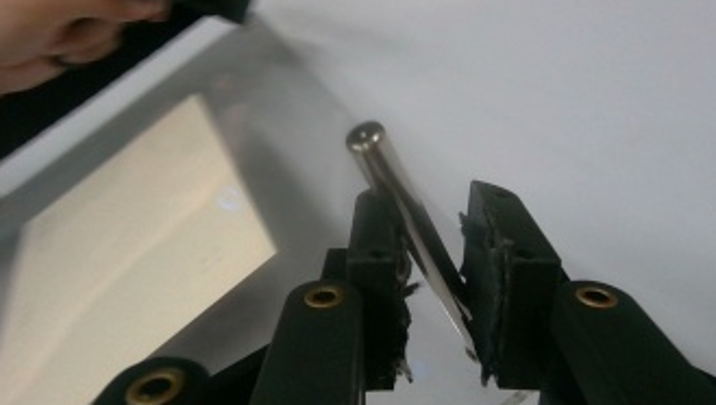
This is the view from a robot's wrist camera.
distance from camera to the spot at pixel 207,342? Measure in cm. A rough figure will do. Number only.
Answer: 24
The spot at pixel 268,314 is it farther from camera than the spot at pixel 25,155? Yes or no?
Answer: No.
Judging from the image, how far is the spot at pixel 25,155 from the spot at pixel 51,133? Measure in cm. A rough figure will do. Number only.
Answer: 3
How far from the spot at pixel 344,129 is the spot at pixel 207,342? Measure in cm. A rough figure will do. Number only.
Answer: 15
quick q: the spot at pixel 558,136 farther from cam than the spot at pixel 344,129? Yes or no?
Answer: No.
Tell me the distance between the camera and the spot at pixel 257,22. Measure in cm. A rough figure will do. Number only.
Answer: 51
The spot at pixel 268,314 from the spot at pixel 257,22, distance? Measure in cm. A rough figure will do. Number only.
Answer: 37
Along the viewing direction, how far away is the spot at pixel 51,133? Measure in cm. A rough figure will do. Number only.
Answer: 55
